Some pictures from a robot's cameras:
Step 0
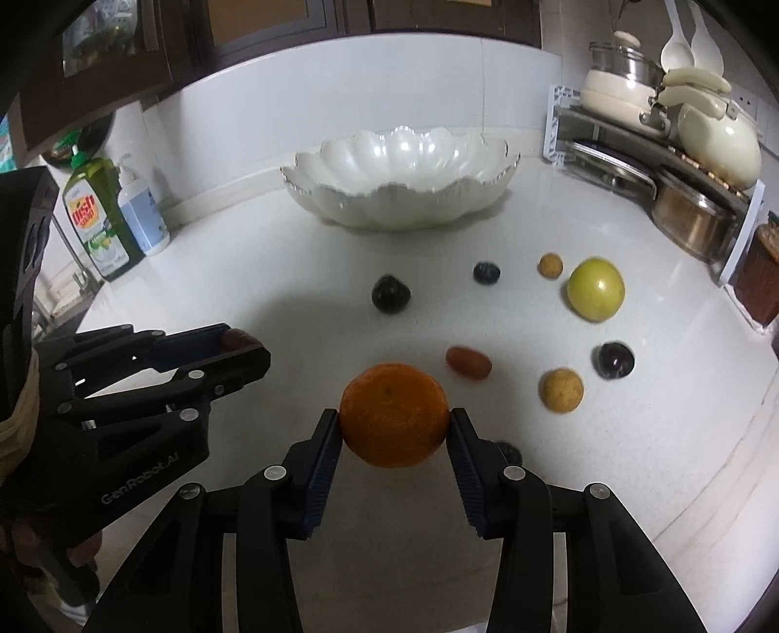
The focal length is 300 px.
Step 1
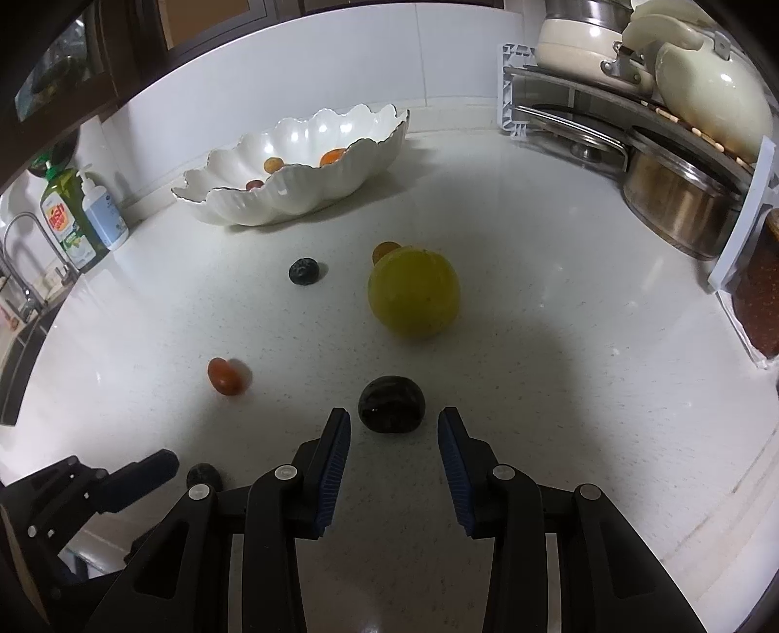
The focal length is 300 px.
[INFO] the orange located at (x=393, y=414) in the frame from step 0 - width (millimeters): 41
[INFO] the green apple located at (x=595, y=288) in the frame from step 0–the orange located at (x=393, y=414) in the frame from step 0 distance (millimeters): 172
